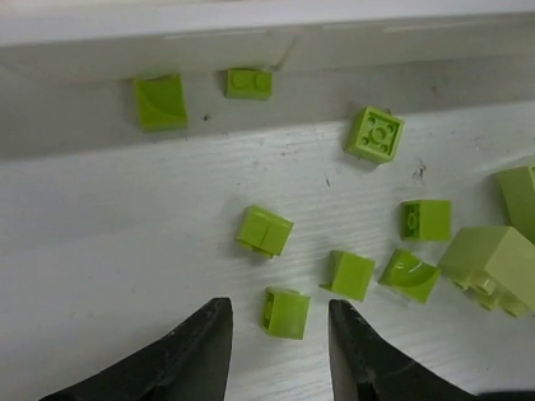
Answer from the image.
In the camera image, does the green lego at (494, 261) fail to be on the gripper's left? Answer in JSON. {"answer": "yes"}
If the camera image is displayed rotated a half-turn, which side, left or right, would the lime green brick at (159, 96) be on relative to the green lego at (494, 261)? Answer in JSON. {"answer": "right"}
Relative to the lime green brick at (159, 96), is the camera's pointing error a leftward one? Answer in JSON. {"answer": "no"}
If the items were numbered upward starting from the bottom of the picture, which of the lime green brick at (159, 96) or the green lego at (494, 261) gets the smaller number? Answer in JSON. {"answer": "the green lego"}
